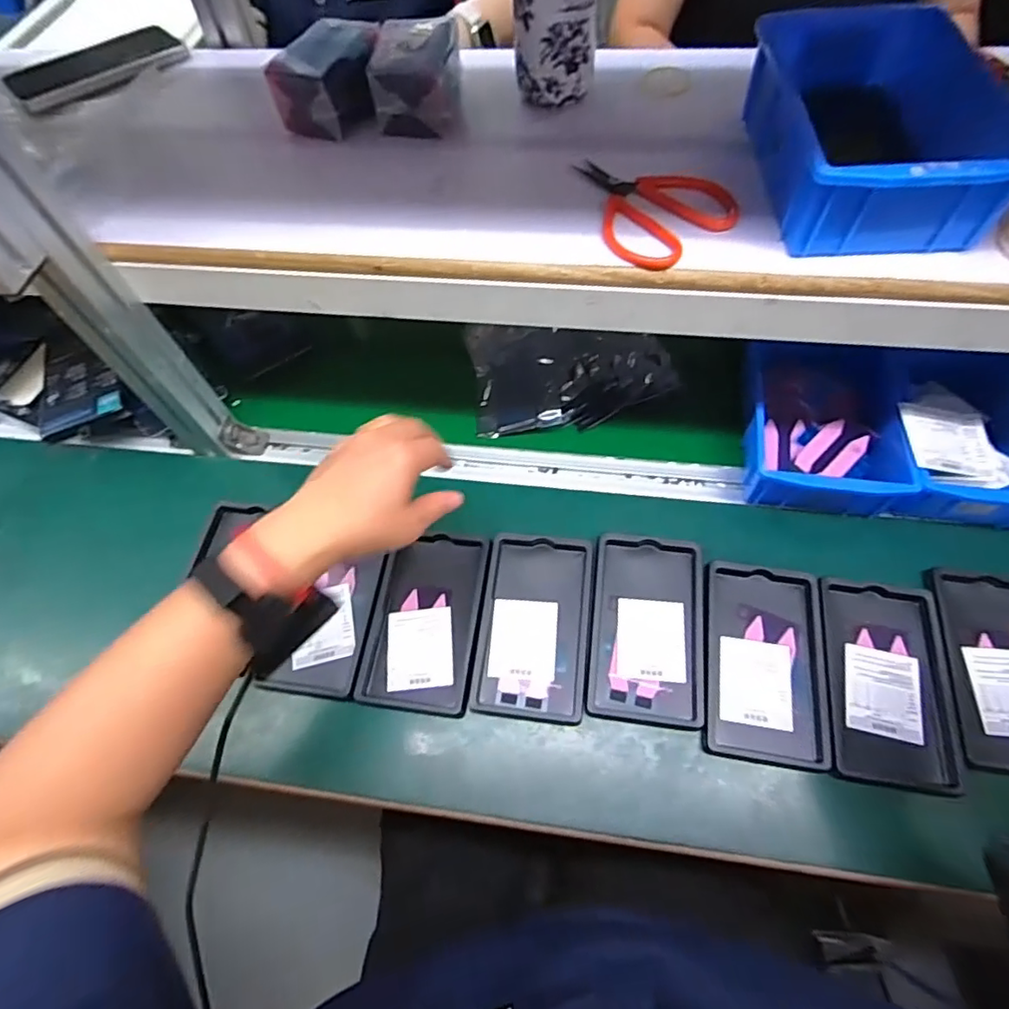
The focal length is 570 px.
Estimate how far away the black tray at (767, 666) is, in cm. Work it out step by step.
Opposite edges: (769, 569), (766, 763)
Actual size ~ 16.2 cm
Size in the image = sqrt((769 - 766)**2 + (763 - 569)**2) = 194 px
Distance = focal length * actual size / size in the image = 570 * 16.2 / 194 = 47.6 cm
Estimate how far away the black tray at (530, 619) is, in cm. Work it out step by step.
Opposite edges: (546, 537), (526, 720)
Actual size ~ 16.0 cm
Size in the image = sqrt((546 - 526)**2 + (720 - 537)**2) = 184 px
Distance = focal length * actual size / size in the image = 570 * 16.0 / 184 = 49.6 cm
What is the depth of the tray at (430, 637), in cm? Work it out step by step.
Opposite edges: (436, 535), (407, 711)
Actual size ~ 15.9 cm
Size in the image = sqrt((436 - 407)**2 + (711 - 535)**2) = 178 px
Distance = focal length * actual size / size in the image = 570 * 15.9 / 178 = 50.9 cm
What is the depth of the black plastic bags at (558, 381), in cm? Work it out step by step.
Opposite edges: (477, 384), (674, 365)
Actual size ~ 21.7 cm
Size in the image = sqrt((674 - 477)**2 + (384 - 365)**2) = 198 px
Distance = focal length * actual size / size in the image = 570 * 21.7 / 198 = 62.5 cm
